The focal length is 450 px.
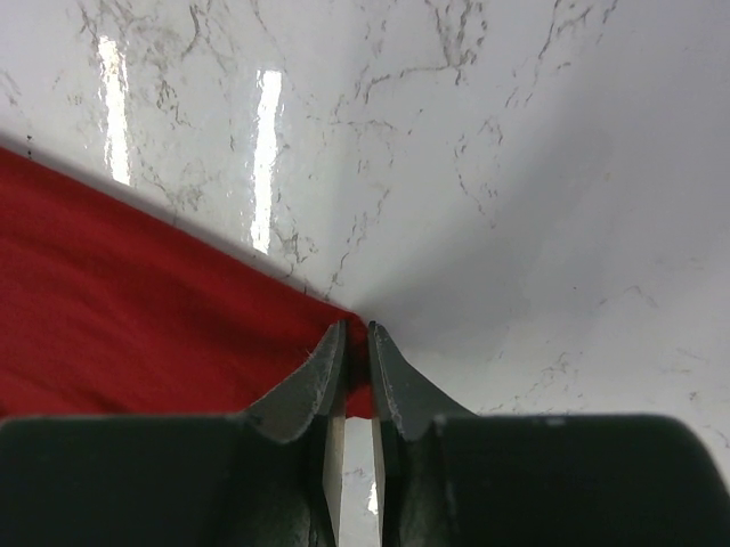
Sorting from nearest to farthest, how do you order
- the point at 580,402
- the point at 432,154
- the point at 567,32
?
the point at 567,32
the point at 432,154
the point at 580,402

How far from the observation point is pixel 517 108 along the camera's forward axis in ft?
0.37

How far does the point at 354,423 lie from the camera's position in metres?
0.17

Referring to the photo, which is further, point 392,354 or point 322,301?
point 322,301

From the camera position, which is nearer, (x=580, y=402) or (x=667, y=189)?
(x=667, y=189)

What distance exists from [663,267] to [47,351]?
0.23 meters

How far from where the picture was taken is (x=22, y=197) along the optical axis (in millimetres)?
158

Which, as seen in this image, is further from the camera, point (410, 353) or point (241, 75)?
point (410, 353)

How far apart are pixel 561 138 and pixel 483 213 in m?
0.03

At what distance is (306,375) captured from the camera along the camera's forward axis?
0.10 metres

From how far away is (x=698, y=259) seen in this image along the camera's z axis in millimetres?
116

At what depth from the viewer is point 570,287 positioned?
5.06 inches

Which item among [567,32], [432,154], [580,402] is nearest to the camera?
[567,32]

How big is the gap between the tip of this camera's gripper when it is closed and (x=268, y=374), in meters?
0.04

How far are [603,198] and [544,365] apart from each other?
0.06 metres

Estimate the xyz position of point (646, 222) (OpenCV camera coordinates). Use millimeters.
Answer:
(74, -14, 116)

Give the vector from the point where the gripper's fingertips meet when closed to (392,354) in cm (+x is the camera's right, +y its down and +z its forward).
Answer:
(1.0, 0.0, -3.3)

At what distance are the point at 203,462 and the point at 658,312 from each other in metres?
0.13

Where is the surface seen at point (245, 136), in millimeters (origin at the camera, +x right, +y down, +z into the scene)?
(-35, -42, 133)

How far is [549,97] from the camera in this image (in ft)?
0.36

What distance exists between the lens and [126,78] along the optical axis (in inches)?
5.30

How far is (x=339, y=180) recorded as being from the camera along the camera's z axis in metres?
0.13

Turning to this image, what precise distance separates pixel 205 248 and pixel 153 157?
0.03m

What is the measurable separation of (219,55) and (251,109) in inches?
0.66

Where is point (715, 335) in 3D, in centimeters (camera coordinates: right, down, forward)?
(9.9, 1.7, 12.4)

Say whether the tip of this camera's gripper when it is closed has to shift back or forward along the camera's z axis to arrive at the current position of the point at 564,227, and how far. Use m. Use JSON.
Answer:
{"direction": "back", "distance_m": 0.027}

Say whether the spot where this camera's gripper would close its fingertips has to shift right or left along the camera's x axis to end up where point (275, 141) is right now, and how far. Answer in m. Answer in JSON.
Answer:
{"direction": "left", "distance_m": 0.024}
